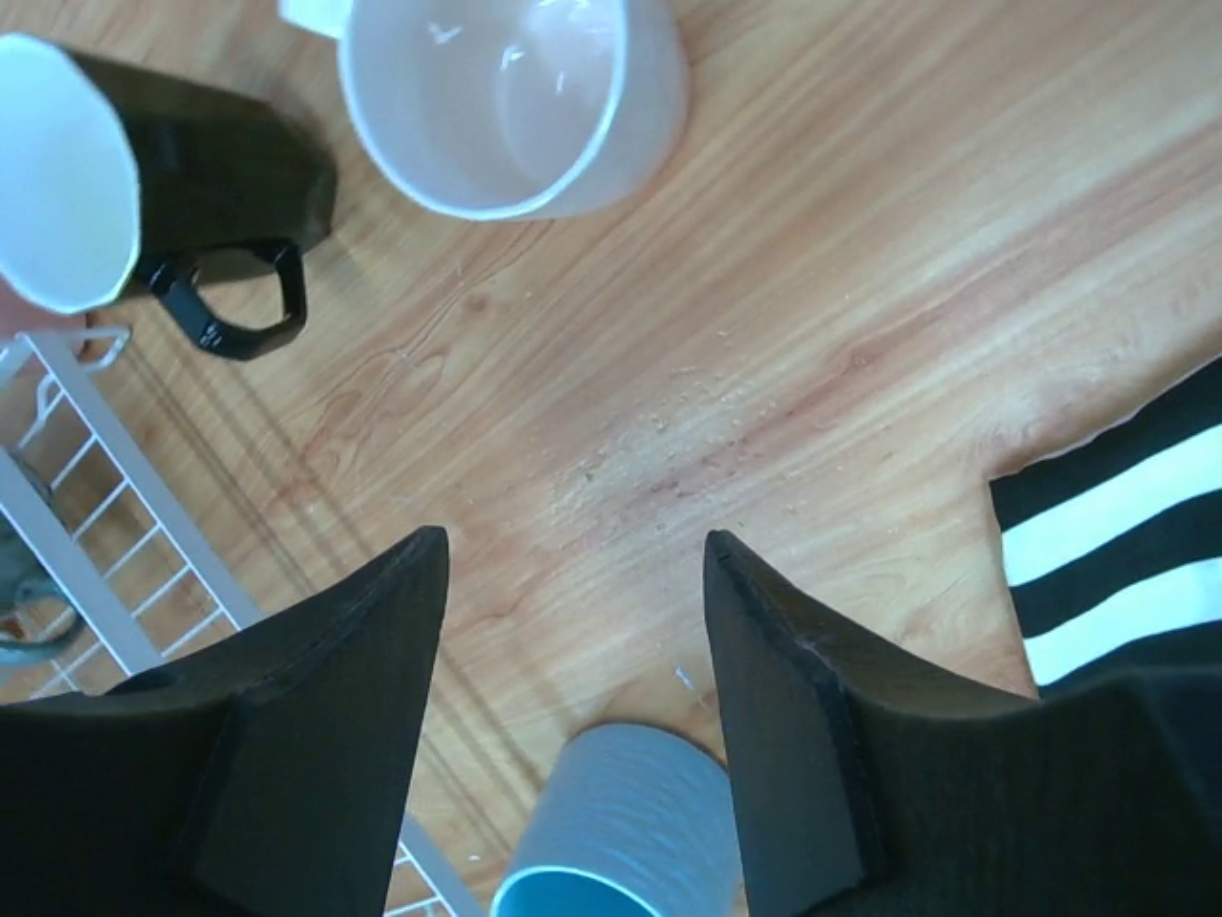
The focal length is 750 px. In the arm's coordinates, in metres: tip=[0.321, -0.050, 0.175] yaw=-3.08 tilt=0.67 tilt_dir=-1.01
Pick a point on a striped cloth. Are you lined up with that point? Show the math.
Striped cloth: at (1114, 520)
Going straight down, the gripper lands at: (732, 392)
Offset right in the image ~ 0.133 m
Offset up in the image ~ -0.027 m
Image right, in the arm's axes = (cos(yaw), sin(yaw)) = (cos(-3.08), sin(-3.08)) = (-0.998, -0.062)
Image up, in the arm's axes = (-sin(yaw), cos(yaw)) = (0.062, -0.998)
Move = offset right * image right + offset up * image up = 0.133 * (-0.998, -0.062) + (-0.027) * (0.062, -0.998) = (-0.134, 0.019) m
Goal = tip + move = (0.321, -0.050) + (-0.134, 0.019) = (0.187, -0.031) m
Length of the move = sqrt((-0.134)**2 + 0.019**2) = 0.135 m
Lined up (within 0.02 m)? 0.135 >= 0.02, so no
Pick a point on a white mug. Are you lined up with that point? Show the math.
White mug: at (520, 109)
Going straight down, the gripper lands at: (732, 392)
Offset right in the image ~ -0.089 m
Offset up in the image ~ 0.108 m
Image right, in the arm's axes = (cos(yaw), sin(yaw)) = (cos(-3.08), sin(-3.08)) = (-0.998, -0.062)
Image up, in the arm's axes = (-sin(yaw), cos(yaw)) = (0.062, -0.998)
Move = offset right * image right + offset up * image up = -0.089 * (-0.998, -0.062) + 0.108 * (0.062, -0.998) = (0.096, -0.102) m
Goal = tip + move = (0.321, -0.050) + (0.096, -0.102) = (0.417, -0.152) m
Length of the move = sqrt(0.096**2 + (-0.102)**2) = 0.140 m
Lined up (within 0.02 m)? 0.140 >= 0.02, so no
